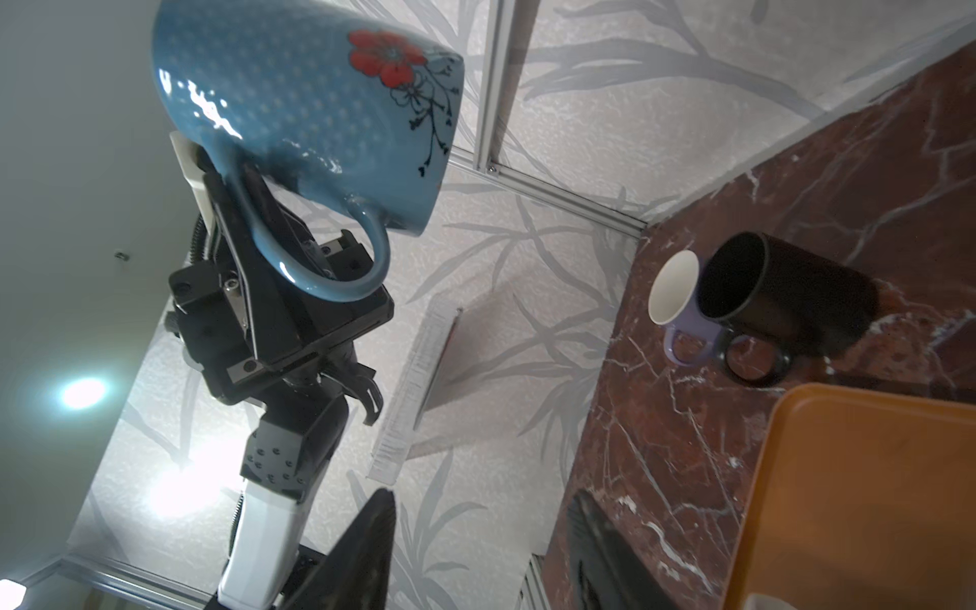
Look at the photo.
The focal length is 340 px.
Pointing the fingers straight at the blue dotted mug near [310, 92] calls for a shift of 58 mm left and 97 mm up.
In the gripper's forward direction, the gap from the tips to the black mug near [778, 293] measures 187 mm.
The distance between the lens and the blue dotted mug near [310, 92] is 124 mm.
Aligning the TCP with the black mug near [778, 293] requires a shift to the right.
